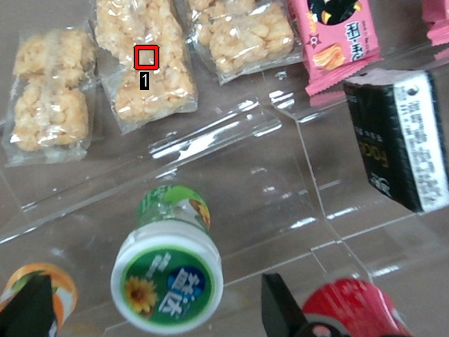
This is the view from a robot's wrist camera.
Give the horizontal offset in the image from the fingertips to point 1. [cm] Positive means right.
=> -1.8
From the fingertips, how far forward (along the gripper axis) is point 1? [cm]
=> 13.1
